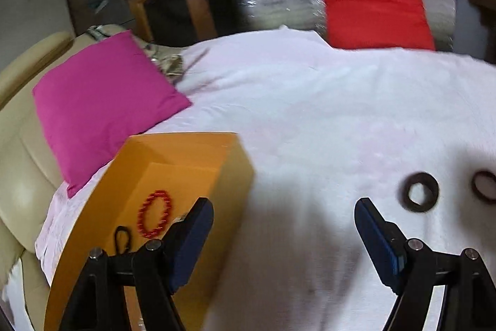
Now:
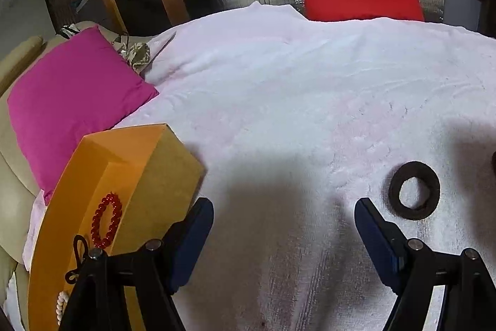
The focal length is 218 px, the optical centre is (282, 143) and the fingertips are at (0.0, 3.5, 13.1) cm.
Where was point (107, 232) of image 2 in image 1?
[157, 224]
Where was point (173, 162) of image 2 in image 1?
[238, 165]
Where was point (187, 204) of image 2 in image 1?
[243, 200]
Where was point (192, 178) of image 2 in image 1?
[247, 180]
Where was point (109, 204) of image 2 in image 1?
[158, 199]
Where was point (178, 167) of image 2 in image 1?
[242, 170]
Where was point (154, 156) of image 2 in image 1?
[226, 160]
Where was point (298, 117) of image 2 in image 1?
[329, 134]
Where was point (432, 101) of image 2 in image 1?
[437, 126]
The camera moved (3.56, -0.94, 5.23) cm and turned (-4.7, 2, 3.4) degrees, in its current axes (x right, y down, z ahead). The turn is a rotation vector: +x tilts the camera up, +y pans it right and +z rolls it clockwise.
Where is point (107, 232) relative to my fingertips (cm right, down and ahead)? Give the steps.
Match in image 1: (157, 224)
Lens distortion: too large to triangulate
Depth ≈ 16.6 cm
Right of the camera ≈ -19.3 cm
Down from the camera ≈ 9.9 cm
Offset = (right, down, depth) − fingertips = (-19.3, 9.9, 16.6) − (0.0, 3.5, 13.1) = (-19.3, 6.4, 3.5) cm
Between the fingers? no
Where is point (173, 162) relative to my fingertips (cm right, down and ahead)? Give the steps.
Match in image 1: (238, 165)
Lens distortion: too large to triangulate
Depth ≈ 16.0 cm
Right of the camera ≈ -8.8 cm
Down from the camera ≈ 1.5 cm
Offset = (right, down, depth) − fingertips = (-8.8, 1.5, 16.0) − (0.0, 3.5, 13.1) = (-8.8, -2.0, 2.9) cm
Between the fingers? no
